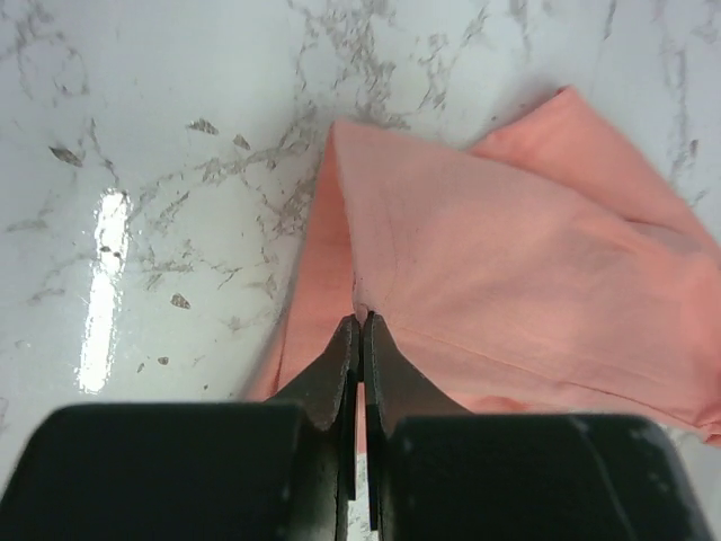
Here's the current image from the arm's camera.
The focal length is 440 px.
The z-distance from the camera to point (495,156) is 27.6 centimeters.
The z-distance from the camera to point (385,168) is 24.4 centimeters.
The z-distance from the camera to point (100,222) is 21.5 centimeters.
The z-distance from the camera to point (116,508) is 3.0 centimeters.
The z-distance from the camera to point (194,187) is 22.6 centimeters.
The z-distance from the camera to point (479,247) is 27.0 centimeters.
